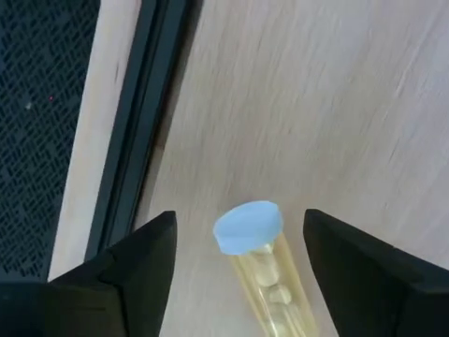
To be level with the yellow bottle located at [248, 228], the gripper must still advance 1.5 cm.
